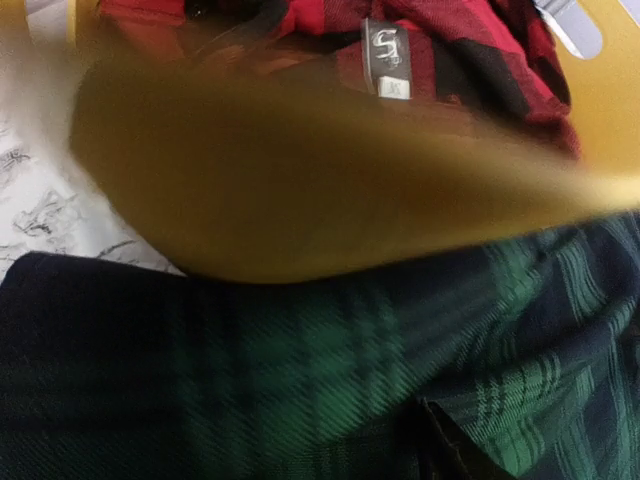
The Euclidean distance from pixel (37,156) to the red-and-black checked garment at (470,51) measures 18.8 centimeters.
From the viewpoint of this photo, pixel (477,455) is 6.1 centimeters away.
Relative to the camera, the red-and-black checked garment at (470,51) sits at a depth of 11.2 centimeters.
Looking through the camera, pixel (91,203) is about 11.0 centimeters away.
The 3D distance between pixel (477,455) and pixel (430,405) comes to 2.9 centimeters.
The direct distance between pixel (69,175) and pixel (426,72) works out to 14.9 centimeters.
